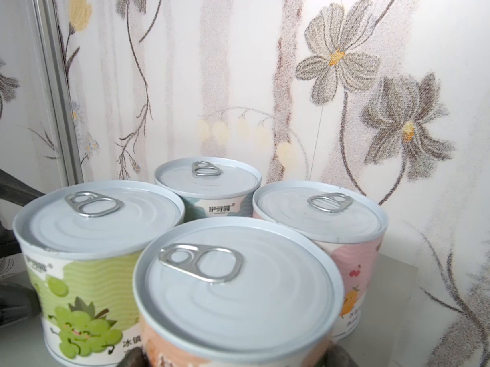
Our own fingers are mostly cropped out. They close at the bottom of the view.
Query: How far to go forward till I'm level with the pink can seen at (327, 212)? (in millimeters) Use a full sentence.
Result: In the pointing direction, the distance still to close between the jaws and the pink can seen at (327, 212) is 75 mm.
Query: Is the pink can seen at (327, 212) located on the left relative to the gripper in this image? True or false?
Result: false
